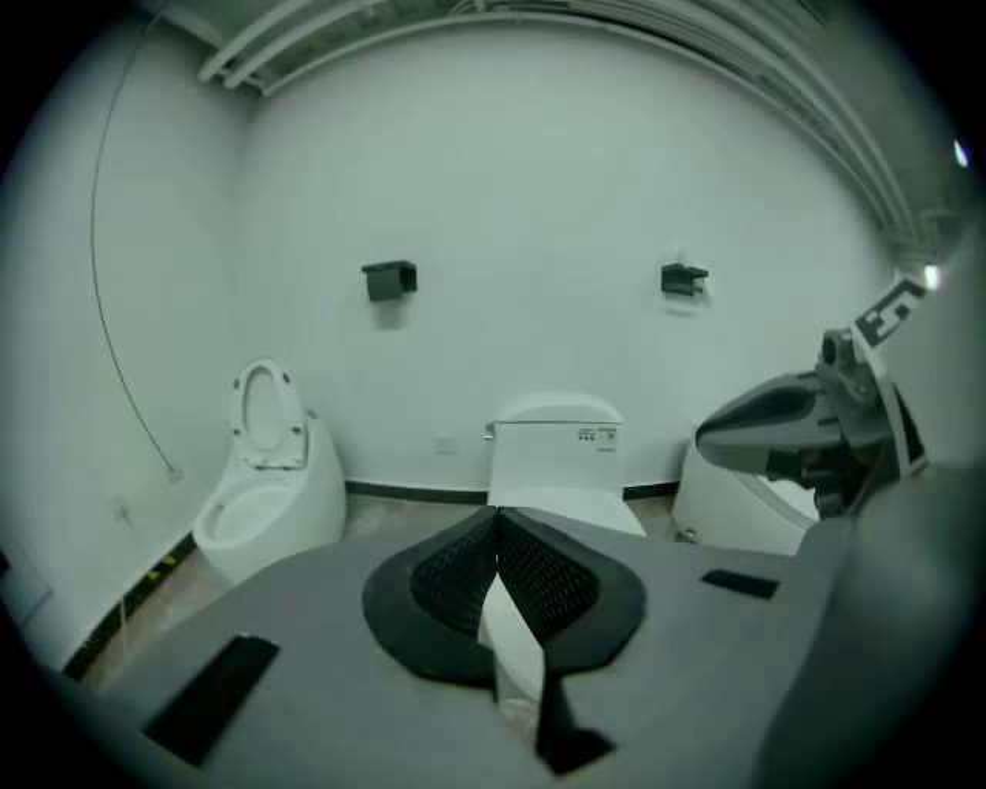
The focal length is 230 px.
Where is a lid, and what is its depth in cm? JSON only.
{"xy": [539, 407], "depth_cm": 64.3}
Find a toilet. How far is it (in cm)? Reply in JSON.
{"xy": [285, 475], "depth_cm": 66.0}
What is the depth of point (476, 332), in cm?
87.4
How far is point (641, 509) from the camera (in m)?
1.055
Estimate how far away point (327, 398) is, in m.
0.970
